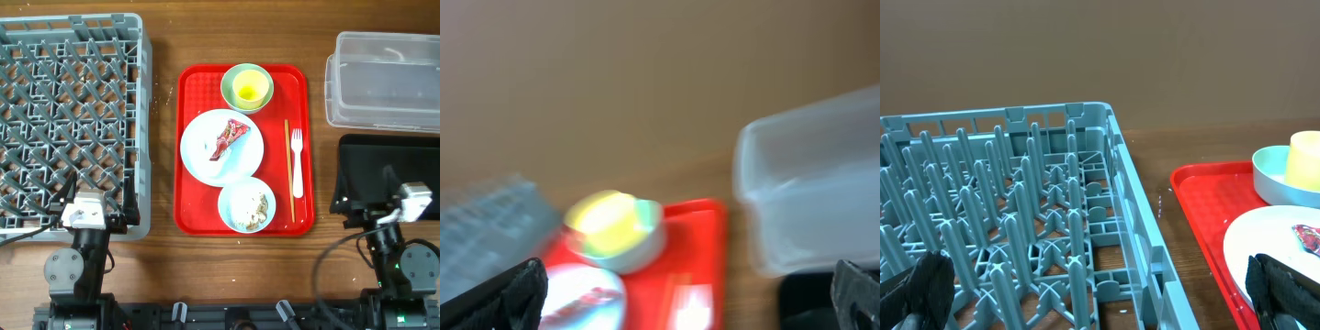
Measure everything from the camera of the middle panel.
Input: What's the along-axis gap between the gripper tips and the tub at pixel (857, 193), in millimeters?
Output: 243 mm or so.
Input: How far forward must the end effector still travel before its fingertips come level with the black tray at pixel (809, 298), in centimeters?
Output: 11.5 cm in the pointing direction.
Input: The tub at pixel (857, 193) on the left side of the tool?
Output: No.
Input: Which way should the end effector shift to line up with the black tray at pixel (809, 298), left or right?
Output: Easy: right.
